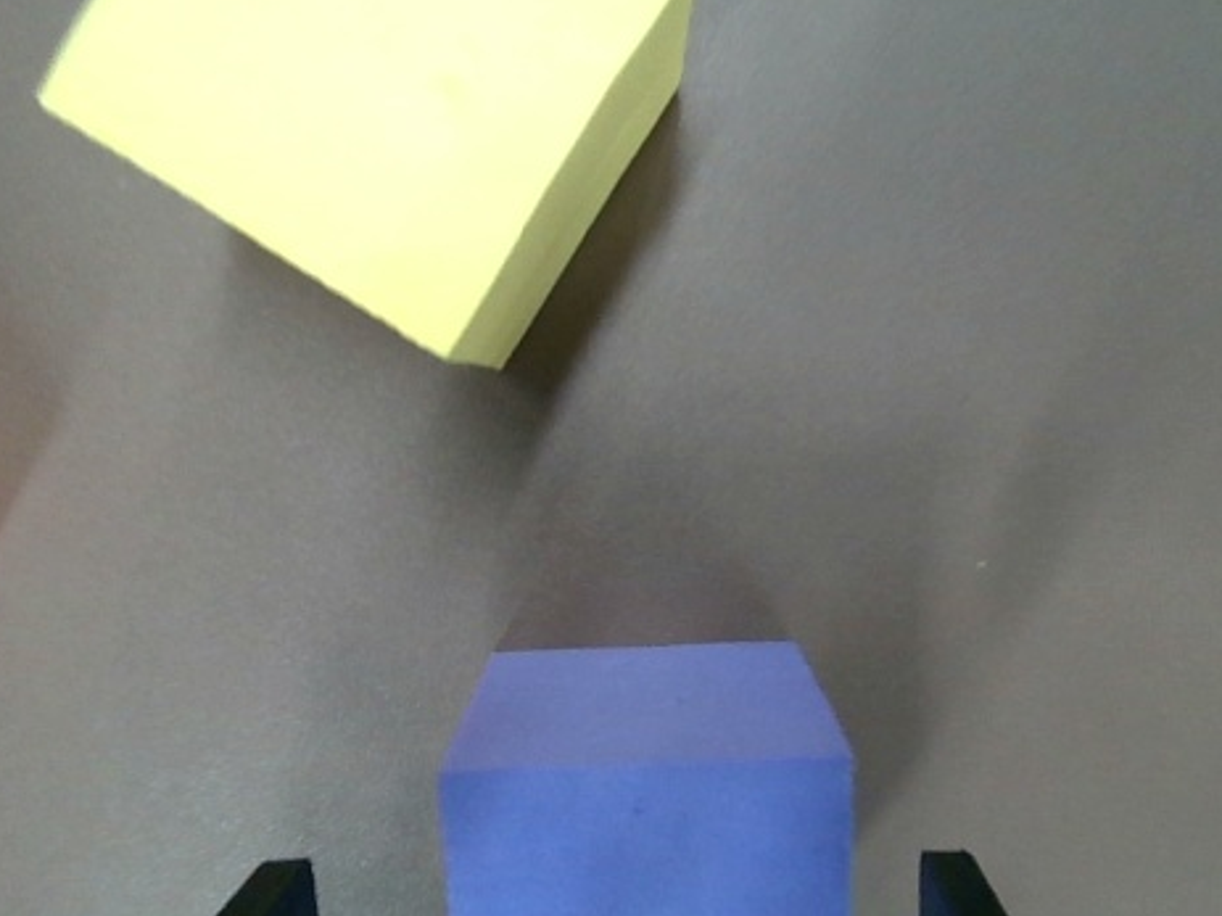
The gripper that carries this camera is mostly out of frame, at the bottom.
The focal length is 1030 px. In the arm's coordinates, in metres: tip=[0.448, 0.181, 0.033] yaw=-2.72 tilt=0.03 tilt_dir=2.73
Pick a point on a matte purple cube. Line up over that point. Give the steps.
Matte purple cube: at (645, 904)
Going straight down, the gripper lands at: (619, 872)
Gap right in the image ≈ 0.005 m
Gap up in the image ≈ 0.006 m (measured in the arm's xy plane; from this camera angle, the point appears below the landing spot)
Image right, in the arm's axes = (cos(yaw), sin(yaw)) = (cos(-2.72), sin(-2.72)) = (-0.912, -0.409)
Image up, in the arm's axes = (-sin(yaw), cos(yaw)) = (0.409, -0.912)
Move = gap right × image right + gap up × image up = 0.005 × (-0.912, -0.409) + 0.006 × (0.409, -0.912) = (-0.002, -0.008) m
Goal = tip + move = (0.448, 0.181) + (-0.002, -0.008) = (0.446, 0.173) m
Distance to move = √((-0.002)² + (-0.008)²) = 0.008 m
Lined up already (within 0.02 m)? 0.008 < 0.02, so yes
